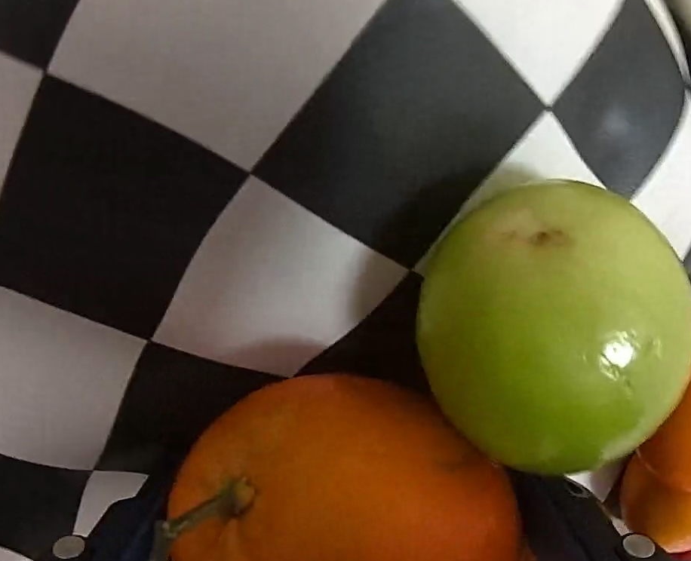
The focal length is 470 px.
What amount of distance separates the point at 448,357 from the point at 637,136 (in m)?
0.07

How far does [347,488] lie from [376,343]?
33 mm

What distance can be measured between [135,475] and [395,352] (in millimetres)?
66

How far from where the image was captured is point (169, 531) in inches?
2.68

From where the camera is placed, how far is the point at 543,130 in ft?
0.26

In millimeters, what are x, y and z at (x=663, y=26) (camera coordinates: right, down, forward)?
(68, -57, 71)

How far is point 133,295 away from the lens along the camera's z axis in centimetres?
7.6

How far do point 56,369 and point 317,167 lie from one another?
0.205ft

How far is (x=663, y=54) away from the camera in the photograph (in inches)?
2.91

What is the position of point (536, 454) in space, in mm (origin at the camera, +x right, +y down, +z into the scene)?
(30, 27, 65)

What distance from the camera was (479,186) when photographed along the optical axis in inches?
3.21

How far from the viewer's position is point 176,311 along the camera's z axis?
0.260 ft

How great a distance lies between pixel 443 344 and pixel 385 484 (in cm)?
2.4

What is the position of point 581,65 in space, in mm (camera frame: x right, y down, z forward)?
(44, -41, 72)

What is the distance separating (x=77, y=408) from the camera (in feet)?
0.26

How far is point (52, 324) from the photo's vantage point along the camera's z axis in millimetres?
73

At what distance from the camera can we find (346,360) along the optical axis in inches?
3.65

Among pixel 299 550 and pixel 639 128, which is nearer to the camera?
pixel 299 550

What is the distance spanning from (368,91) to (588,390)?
0.06m
